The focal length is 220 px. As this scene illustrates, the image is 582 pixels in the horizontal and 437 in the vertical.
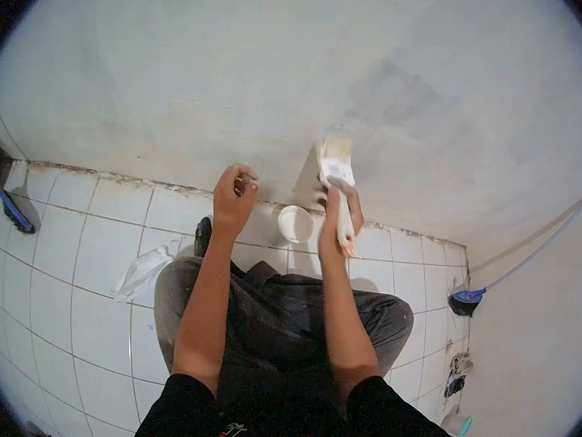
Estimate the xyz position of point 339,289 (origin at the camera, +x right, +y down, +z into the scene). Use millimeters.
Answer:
(79, 115, 344)

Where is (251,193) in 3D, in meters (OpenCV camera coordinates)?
(-0.065, -0.041, 0.367)

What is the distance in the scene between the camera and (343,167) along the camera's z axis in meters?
0.374

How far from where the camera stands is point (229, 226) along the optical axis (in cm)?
35.2

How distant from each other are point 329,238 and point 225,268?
0.173 m

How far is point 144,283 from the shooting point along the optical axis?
0.444 m

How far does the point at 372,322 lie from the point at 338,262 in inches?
8.54

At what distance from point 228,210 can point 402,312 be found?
45.2 cm

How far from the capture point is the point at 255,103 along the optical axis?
33.7 cm

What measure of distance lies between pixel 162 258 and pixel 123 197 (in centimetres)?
21.4

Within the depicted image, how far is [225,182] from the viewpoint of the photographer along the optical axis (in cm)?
35.6

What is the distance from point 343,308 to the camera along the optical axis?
338mm

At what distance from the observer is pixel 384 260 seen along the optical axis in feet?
2.417

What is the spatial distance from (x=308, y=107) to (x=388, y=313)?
1.515ft

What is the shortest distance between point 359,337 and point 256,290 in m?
0.244

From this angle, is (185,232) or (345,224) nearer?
(345,224)

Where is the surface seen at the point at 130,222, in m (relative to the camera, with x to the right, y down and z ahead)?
(-0.428, 0.010, 0.485)

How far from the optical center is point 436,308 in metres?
0.772

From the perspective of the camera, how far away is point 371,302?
473 millimetres

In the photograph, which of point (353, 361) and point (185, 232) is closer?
point (353, 361)
